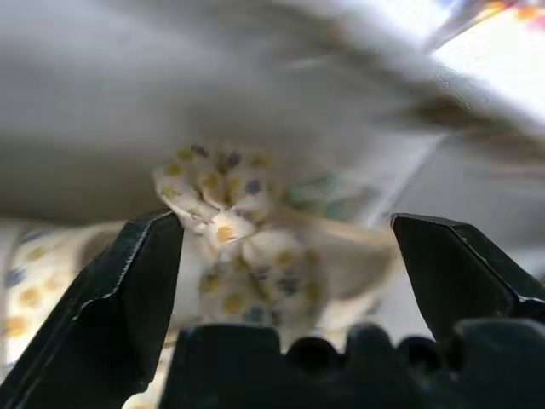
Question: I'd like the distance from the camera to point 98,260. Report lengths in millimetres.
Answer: Depth: 69mm.

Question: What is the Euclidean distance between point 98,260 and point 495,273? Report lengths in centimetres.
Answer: It comes to 7.9cm.

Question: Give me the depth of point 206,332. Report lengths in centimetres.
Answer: It's roughly 5.5cm from the lens.

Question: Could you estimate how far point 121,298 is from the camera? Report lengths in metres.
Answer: The camera is 0.062m from point 121,298.

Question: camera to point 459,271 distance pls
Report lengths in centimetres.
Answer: Around 7.3cm.

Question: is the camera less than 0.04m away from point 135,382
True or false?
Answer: False

